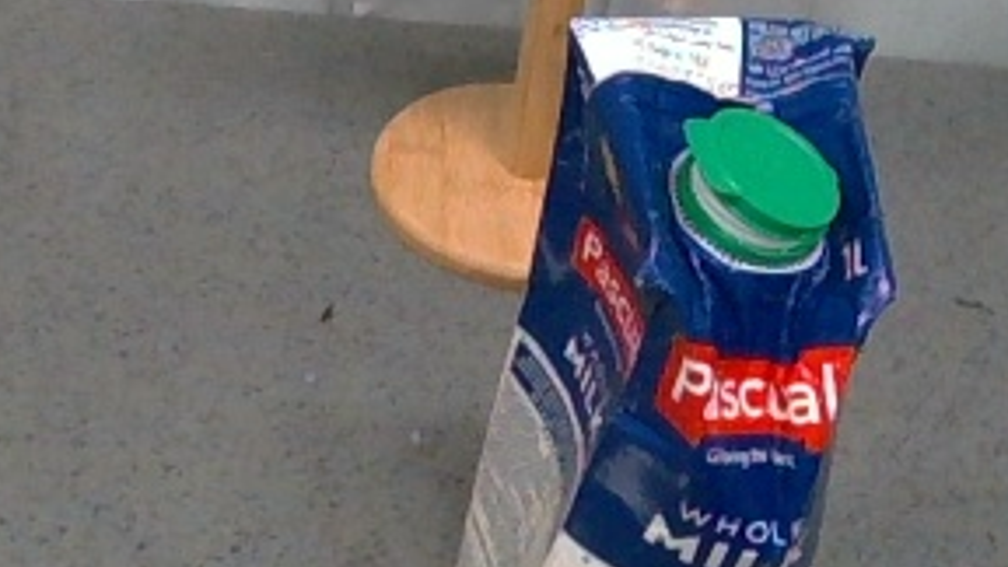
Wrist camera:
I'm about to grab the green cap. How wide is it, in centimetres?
About 3.0 cm.

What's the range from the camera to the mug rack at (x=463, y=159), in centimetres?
About 59.4 cm.

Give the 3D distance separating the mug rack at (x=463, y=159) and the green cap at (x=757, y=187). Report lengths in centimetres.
About 32.3 cm.

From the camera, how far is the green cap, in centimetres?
About 27.2 cm.

